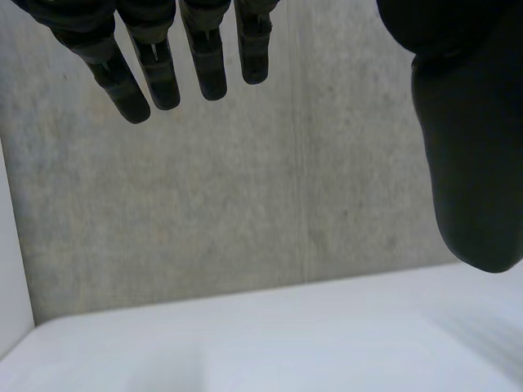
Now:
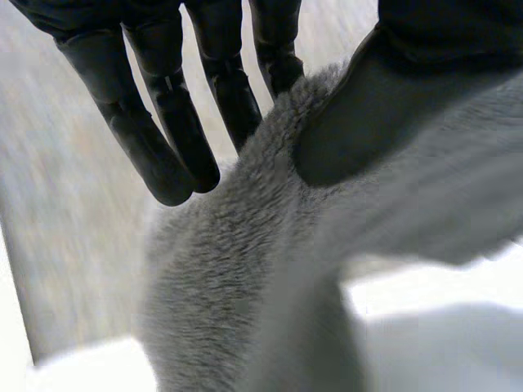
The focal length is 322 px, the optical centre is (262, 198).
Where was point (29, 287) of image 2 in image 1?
[33, 245]
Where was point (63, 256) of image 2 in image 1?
[69, 218]
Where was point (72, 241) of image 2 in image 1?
[79, 204]
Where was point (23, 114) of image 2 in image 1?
[36, 66]
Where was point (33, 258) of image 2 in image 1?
[39, 217]
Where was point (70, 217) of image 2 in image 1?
[79, 180]
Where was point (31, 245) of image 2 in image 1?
[37, 204]
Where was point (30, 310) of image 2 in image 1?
[33, 268]
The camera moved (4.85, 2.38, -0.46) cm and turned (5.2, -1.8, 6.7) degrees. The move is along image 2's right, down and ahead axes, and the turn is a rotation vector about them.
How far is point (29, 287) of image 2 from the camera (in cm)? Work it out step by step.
Match in image 1: (33, 245)
Lens distortion: small
Without the rotation = (33, 245) rotated by (-5.2, 1.8, -6.7) degrees = (52, 300)
Parallax in x = 52 - 29 = 23 px
Pixels from centre = 52 - 262 = -210 px
Depth = (focal length × move right - pixels from centre × move ahead) / parallax = (322 × 4.85 - (-210) × (-0.46)) / 23 = (1561.7 - 96.6) / 23 = 1465.1 / 23 = 63.7 cm
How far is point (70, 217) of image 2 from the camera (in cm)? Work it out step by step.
Match in image 1: (79, 180)
Lens distortion: small
Without the rotation = (79, 180) rotated by (-5.2, 1.8, -6.7) degrees = (93, 230)
Parallax in x = 93 - 70 = 23 px
Pixels from centre = 93 - 262 = -169 px
Depth = (focal length × move right - pixels from centre × move ahead) / parallax = (322 × 4.85 - (-169) × (-0.46)) / 23 = (1561.7 - 77.74) / 23 = 1483.96 / 23 = 64.5 cm
